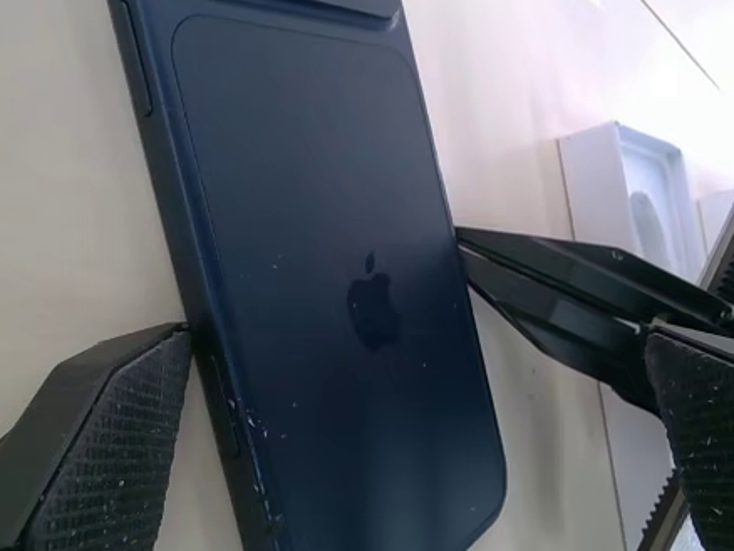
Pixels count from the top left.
What depth does the camera see the spot at (62, 488) at in inches? Answer in a sentence. The spot at (62, 488) sits about 2.4 inches away.
Tell me the distance between the camera and the spot at (292, 247). Measure in inches. Tell me briefly. Estimated at 4.5 inches.
How much farther than the spot at (218, 463) is the spot at (553, 139) from the camera in inches? Answer in a sentence. The gap is 5.5 inches.
